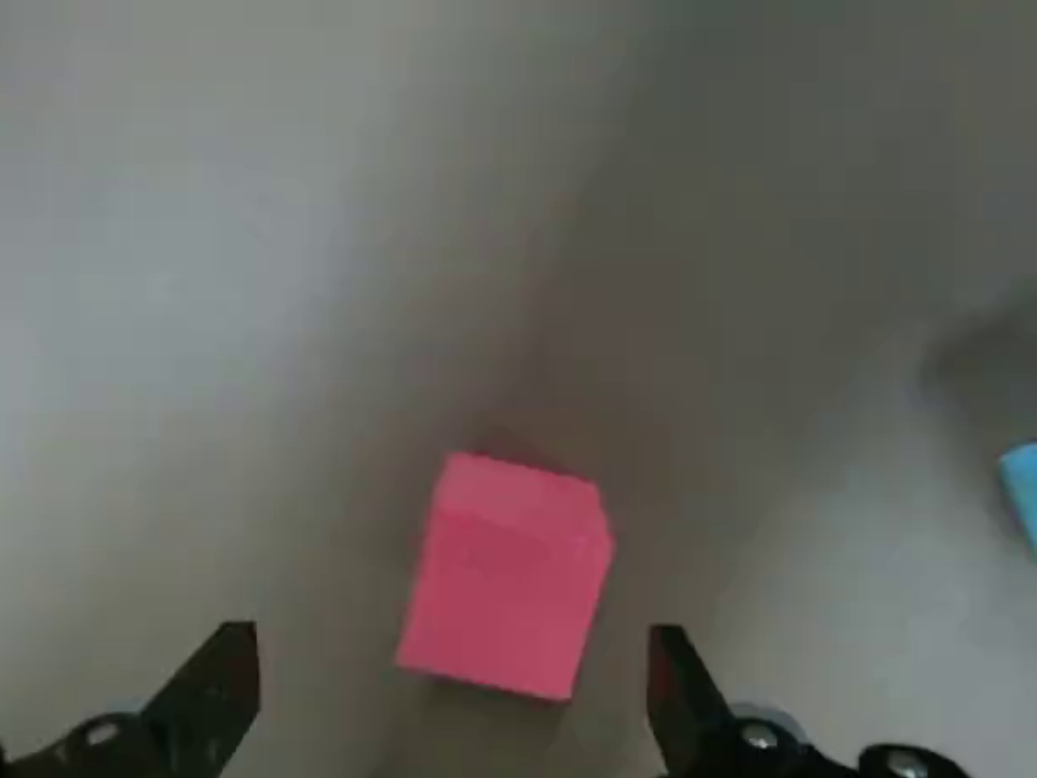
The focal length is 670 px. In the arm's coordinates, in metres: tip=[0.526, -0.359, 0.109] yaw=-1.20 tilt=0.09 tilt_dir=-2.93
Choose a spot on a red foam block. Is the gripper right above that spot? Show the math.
Red foam block: at (517, 548)
Where the gripper would land: (470, 549)
Offset right in the image ~ 0.014 m
Offset up in the image ~ 0.001 m
Image right, in the arm's axes = (cos(yaw), sin(yaw)) = (cos(-1.20), sin(-1.20)) = (0.362, -0.932)
Image up, in the arm's axes = (-sin(yaw), cos(yaw)) = (0.932, 0.362)
Move = offset right * image right + offset up * image up = 0.014 * (0.362, -0.932) + 0.001 * (0.932, 0.362) = (0.006, -0.013) m
New position = tip + move = (0.526, -0.359) + (0.006, -0.013) = (0.532, -0.372) m
Length of the move = sqrt(0.006**2 + (-0.013)**2) = 0.014 m
Lined up (within 0.02 m)? 0.014 < 0.02, so yes
